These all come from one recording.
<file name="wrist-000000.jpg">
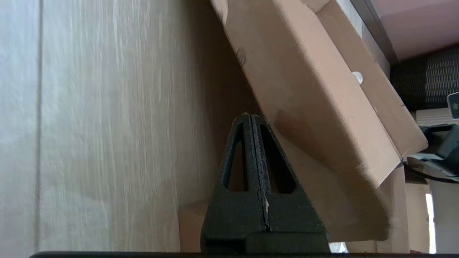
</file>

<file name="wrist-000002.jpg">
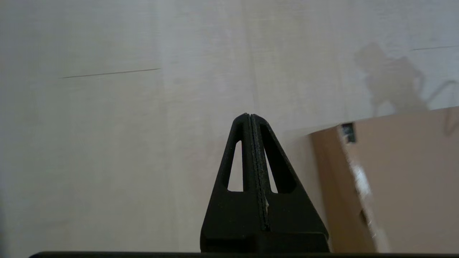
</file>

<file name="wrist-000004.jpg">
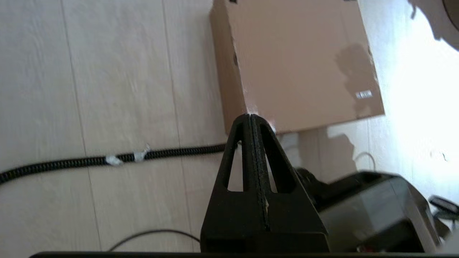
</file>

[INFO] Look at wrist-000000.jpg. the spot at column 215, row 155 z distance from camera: 25 centimeters
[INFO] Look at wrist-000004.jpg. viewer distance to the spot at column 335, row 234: 39 centimeters
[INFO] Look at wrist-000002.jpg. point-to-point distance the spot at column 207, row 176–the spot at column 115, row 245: 17 centimeters
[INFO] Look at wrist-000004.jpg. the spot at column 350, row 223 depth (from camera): 40 centimeters
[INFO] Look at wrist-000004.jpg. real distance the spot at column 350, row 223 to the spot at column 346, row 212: 2 centimeters
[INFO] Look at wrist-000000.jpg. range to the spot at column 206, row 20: 27 centimeters
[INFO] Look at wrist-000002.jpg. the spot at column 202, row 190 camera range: 37 centimeters
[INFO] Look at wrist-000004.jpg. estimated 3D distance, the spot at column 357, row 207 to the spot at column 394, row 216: 9 centimeters
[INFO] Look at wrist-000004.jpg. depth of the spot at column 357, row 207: 40 centimeters
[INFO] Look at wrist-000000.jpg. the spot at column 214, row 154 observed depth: 25 centimeters
